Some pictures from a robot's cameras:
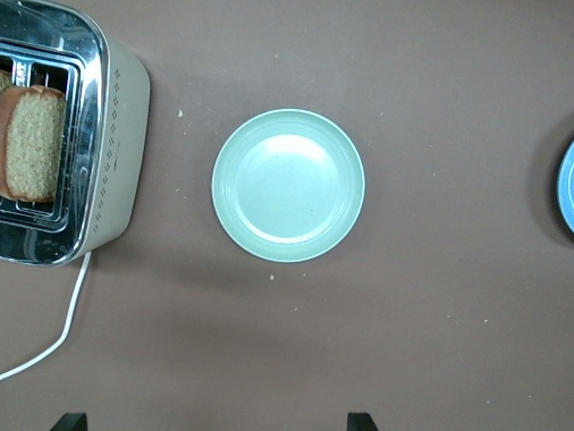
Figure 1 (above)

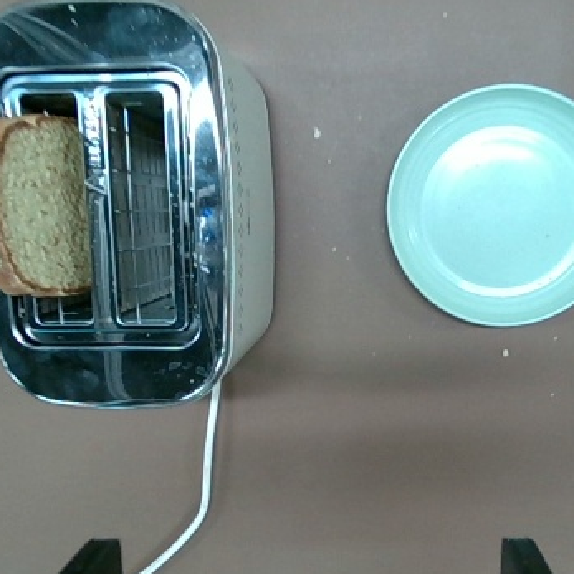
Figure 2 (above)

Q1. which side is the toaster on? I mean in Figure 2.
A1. left

